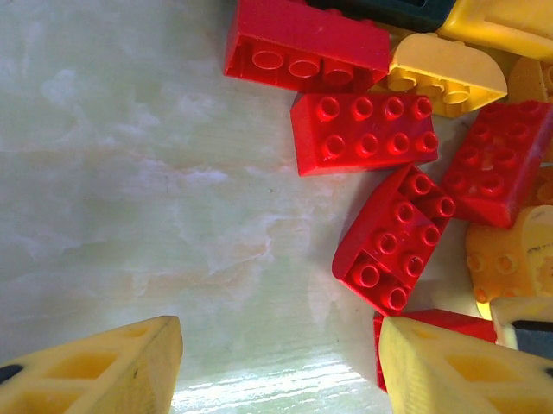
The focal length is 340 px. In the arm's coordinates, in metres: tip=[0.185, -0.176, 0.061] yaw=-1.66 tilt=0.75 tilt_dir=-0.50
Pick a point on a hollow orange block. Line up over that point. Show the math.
Hollow orange block: pixel (510, 262)
Where the gripper would land: (240, 296)
Error right in the picture ≈ 0.122 m
Error up in the picture ≈ 0.015 m
Picture right, in the arm's axes = (cos(yaw), sin(yaw)) = (cos(-1.66), sin(-1.66)) = (-0.089, -0.996)
Picture up, in the arm's axes = (-sin(yaw), cos(yaw)) = (0.996, -0.089)
Move = error right × picture right + error up × picture up = 0.122 × (-0.089, -0.996) + 0.015 × (0.996, -0.089) = (0.004, -0.123) m
Goal = tip + move = (0.185, -0.176) + (0.004, -0.123) = (0.189, -0.299) m
Distance to move = √(0.004² + (-0.123)²) = 0.123 m
Lined up to begin with (within 0.02 m)? 0.123 ≥ 0.02, so no
